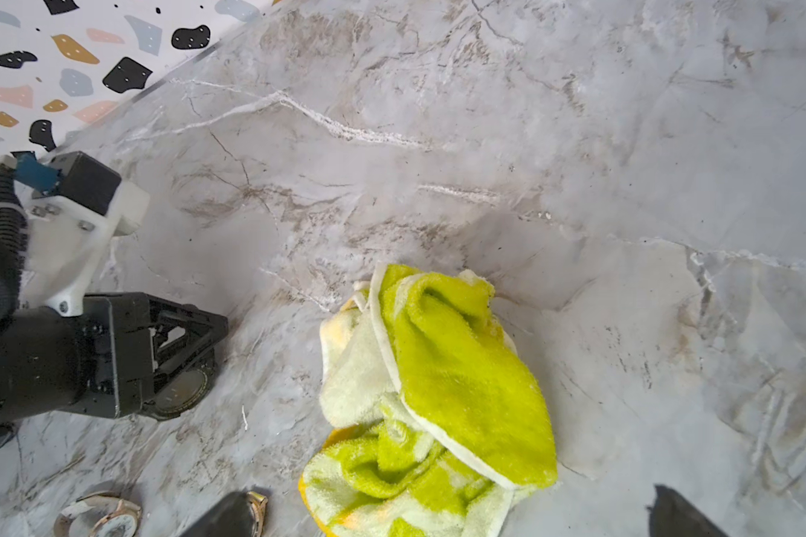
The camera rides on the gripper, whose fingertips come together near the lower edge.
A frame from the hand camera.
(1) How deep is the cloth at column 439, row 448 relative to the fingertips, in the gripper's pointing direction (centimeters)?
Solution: 11.2 centimeters
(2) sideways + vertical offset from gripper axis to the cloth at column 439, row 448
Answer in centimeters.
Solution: 0.9 centimeters to the left, then 10.2 centimeters down
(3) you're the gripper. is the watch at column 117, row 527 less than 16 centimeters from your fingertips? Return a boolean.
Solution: False
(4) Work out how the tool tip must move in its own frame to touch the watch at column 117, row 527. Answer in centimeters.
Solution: 26.2 centimeters to the left, then 21.1 centimeters down, then 13.7 centimeters forward
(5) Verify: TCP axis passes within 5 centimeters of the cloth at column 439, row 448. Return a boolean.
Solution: False
